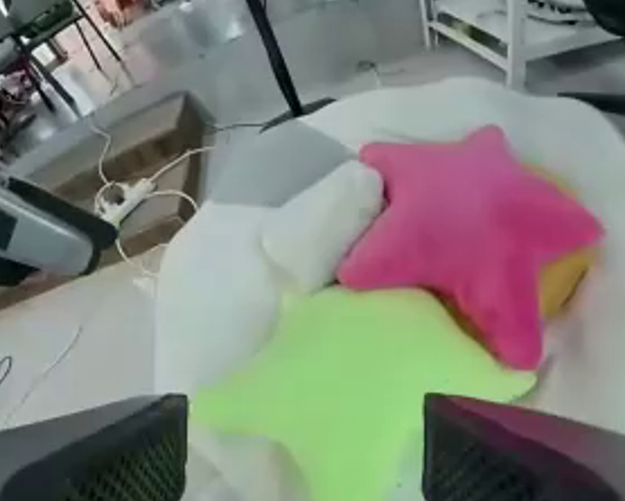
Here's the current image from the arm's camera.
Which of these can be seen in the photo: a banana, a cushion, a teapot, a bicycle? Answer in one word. Cushion
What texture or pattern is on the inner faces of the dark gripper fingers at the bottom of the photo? A crisscross mesh pattern
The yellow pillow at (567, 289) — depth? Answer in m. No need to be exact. 0.39
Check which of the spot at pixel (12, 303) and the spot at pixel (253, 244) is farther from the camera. spot at pixel (12, 303)
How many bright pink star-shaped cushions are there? Just one
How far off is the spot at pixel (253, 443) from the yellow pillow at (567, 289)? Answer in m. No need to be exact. 0.44
